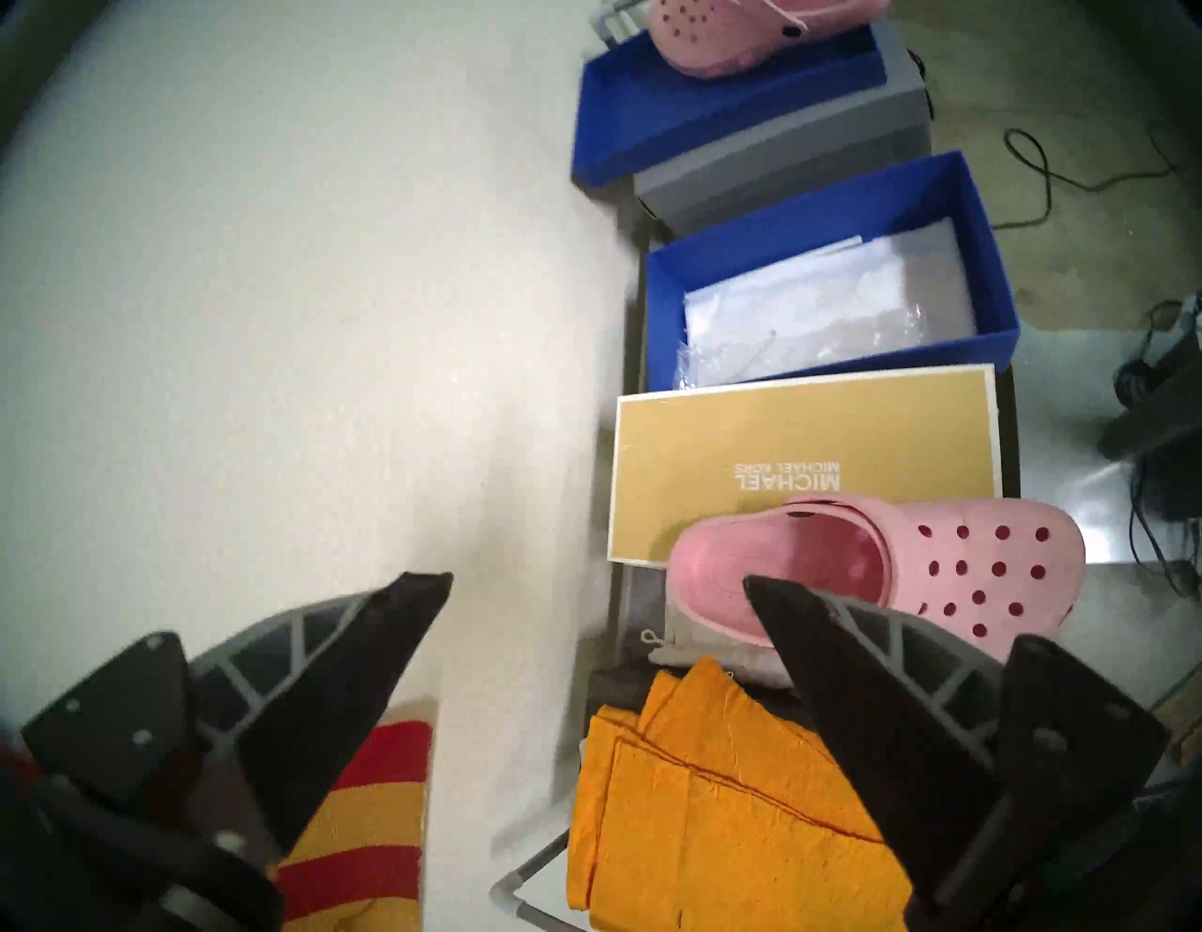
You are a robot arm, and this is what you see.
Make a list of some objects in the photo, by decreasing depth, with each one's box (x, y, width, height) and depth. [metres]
open blue box: [572, 26, 314, 161], 0.455 m
white tissue paper: [677, 219, 299, 169], 0.410 m
tan Michael Kors box: [609, 366, 393, 201], 0.368 m
gray shoe box: [634, 20, 297, 216], 0.363 m
open blue box: [646, 152, 373, 239], 0.354 m
orange folded cloth: [567, 658, 343, 274], 0.273 m
red yellow striped cloth: [276, 721, 156, 211], 0.250 m
pink clog: [666, 496, 419, 166], 0.211 m

